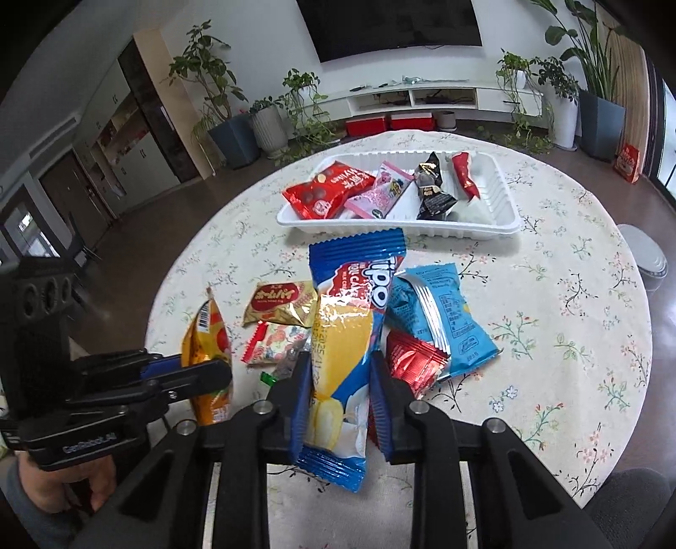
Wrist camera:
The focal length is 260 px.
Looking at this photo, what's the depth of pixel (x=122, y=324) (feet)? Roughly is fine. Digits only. 4
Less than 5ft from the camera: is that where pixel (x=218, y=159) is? No.
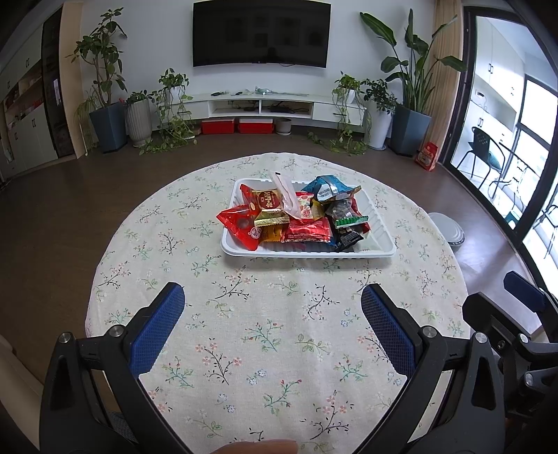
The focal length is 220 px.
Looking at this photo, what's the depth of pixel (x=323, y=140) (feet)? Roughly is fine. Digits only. 6
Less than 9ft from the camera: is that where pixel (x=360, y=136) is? Yes.
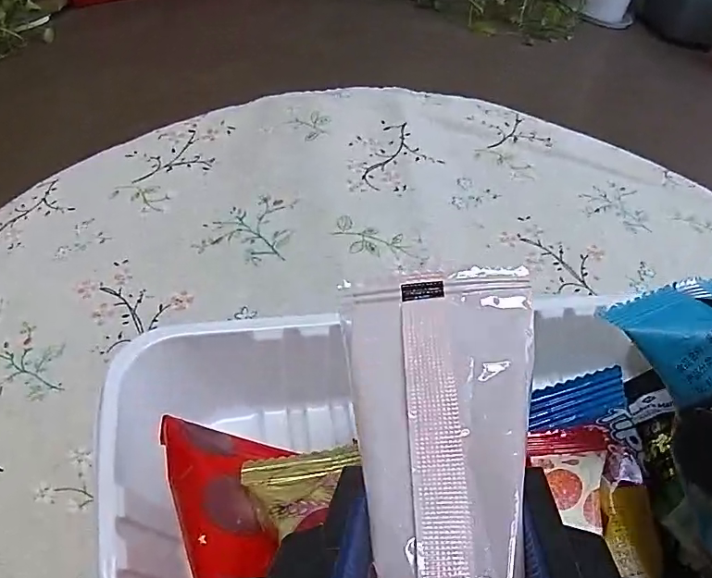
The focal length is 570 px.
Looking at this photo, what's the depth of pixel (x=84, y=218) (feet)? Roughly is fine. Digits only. 1
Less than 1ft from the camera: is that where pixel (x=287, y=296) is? Yes.
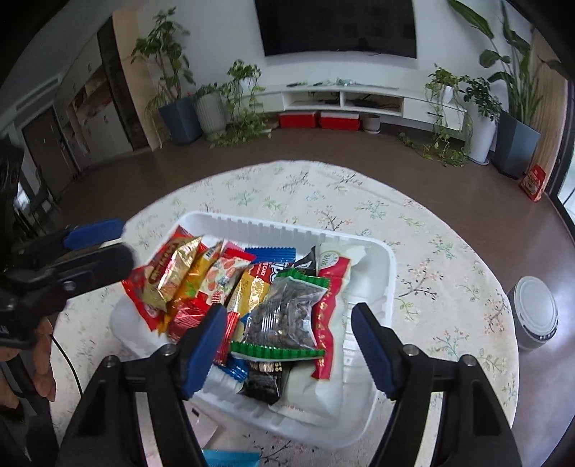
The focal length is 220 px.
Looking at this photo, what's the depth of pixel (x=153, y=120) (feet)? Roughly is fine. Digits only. 7
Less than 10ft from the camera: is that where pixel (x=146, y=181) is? Yes.
